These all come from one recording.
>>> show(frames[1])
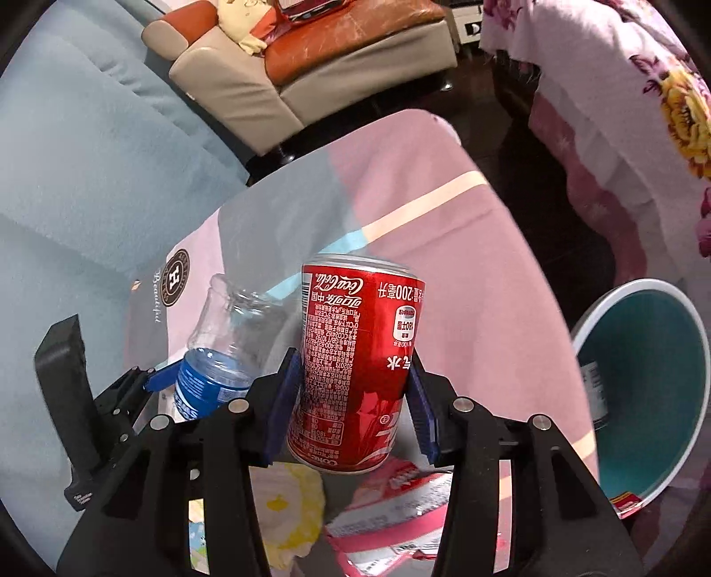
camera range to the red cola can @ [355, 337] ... 10 cm
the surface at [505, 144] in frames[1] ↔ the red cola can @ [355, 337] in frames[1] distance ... 96 cm
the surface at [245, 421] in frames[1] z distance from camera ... 7 cm
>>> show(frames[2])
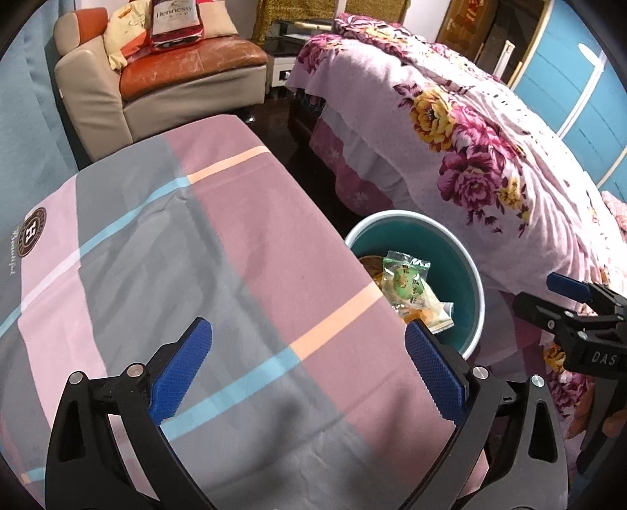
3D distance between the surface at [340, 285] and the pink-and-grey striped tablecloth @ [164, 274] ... 16 cm
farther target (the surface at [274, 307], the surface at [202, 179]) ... the surface at [202, 179]
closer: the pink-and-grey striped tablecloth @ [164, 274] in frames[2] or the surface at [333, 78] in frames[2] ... the pink-and-grey striped tablecloth @ [164, 274] in frames[2]
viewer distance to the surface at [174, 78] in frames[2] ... 63 cm
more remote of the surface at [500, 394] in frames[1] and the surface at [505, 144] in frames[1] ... the surface at [505, 144] in frames[1]
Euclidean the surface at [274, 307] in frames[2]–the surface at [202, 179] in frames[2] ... 16 cm
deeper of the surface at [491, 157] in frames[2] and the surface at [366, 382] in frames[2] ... the surface at [491, 157] in frames[2]
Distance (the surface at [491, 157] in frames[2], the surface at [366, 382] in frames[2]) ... 38 cm
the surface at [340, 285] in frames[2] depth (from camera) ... 21 cm
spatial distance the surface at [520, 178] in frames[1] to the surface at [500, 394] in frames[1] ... 80 cm
